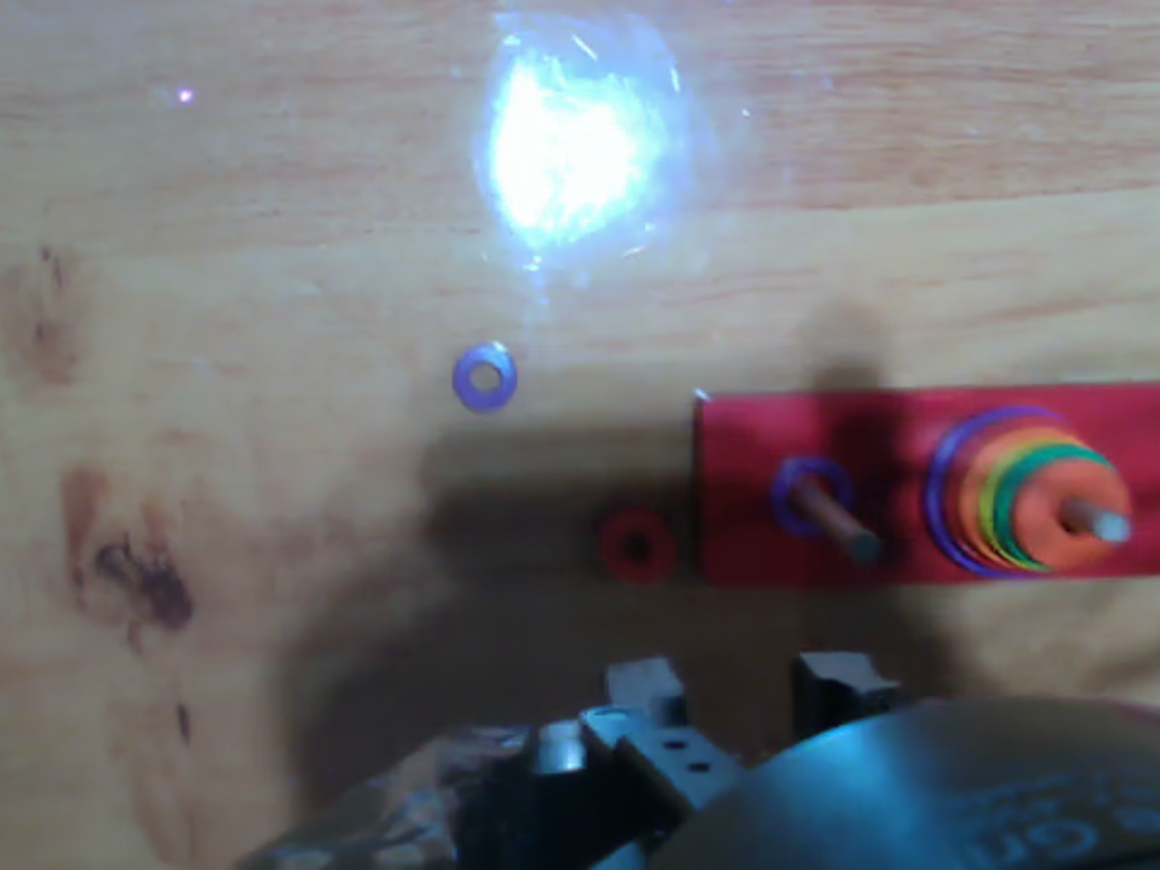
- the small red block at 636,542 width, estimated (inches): 0.9
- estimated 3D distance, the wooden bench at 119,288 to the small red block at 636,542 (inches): 6.8
